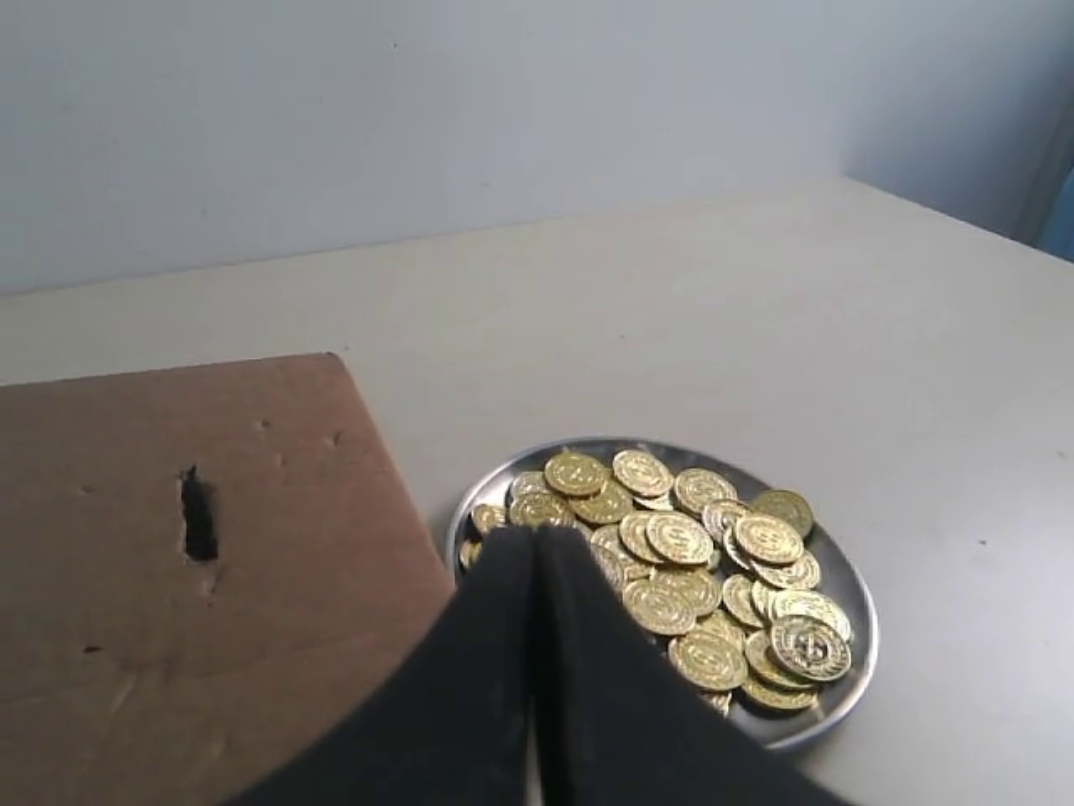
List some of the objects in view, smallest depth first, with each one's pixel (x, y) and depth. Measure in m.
- gold coin: [759, 694], 0.349 m
- gold coin: [703, 659], 0.359 m
- gold coin: [806, 647], 0.367 m
- gold coin: [757, 645], 0.368 m
- gold coin: [660, 610], 0.378 m
- gold coin: [786, 603], 0.389 m
- gold coin: [698, 588], 0.396 m
- gold coin: [737, 588], 0.398 m
- round metal tray: [841, 581], 0.404 m
- gold coin: [804, 573], 0.409 m
- gold coin: [673, 536], 0.418 m
- gold coin: [769, 539], 0.420 m
- gold coin: [633, 528], 0.421 m
- gold coin: [613, 502], 0.436 m
- gold coin: [789, 506], 0.439 m
- gold coin: [574, 474], 0.447 m
- gold coin: [693, 487], 0.453 m
- gold coin: [636, 471], 0.457 m

